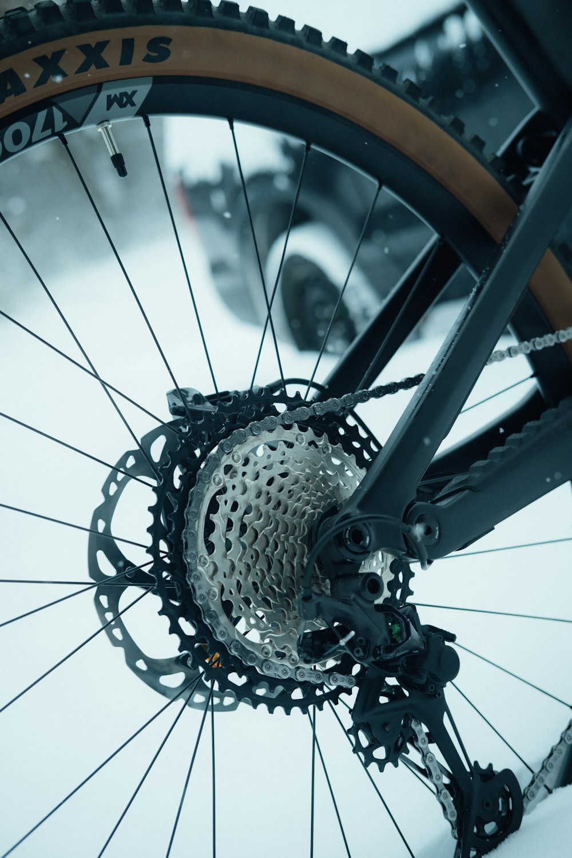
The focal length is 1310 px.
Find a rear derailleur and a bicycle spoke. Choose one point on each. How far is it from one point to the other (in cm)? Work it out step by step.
Rear derailleur: pixel (412, 703), depth: about 79.6 cm
Bicycle spoke: pixel (123, 267), depth: about 84.0 cm
Gap across the image: about 32.6 cm
Depth gap = 84.0 - 79.6 = 4.4 cm
Distance = sqrt(gap across the image^2 + depth gap^2) = sqrt(32.6^2 + 4.4^2) = 32.9 cm
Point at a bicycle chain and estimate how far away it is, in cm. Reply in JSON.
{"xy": [435, 775], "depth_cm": 81.4}
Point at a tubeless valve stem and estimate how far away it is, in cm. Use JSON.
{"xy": [112, 147], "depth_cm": 78.4}
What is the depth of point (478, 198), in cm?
88.5
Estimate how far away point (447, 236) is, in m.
0.90
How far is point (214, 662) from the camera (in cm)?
78.0
